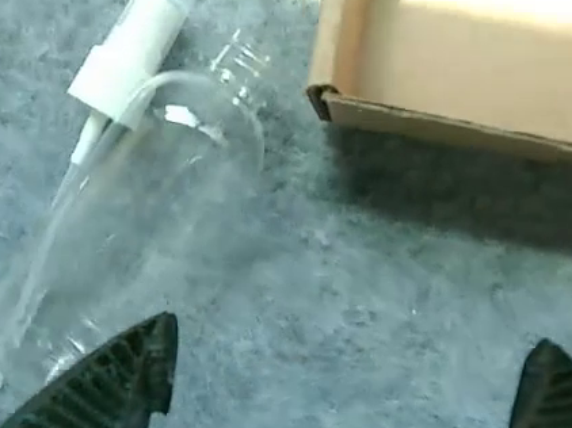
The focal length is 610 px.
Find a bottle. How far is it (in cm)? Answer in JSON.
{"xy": [136, 210], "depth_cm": 19.5}
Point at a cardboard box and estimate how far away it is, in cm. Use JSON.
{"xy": [483, 18], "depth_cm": 17.0}
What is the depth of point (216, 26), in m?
0.19
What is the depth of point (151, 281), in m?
0.19
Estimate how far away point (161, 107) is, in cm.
19.4
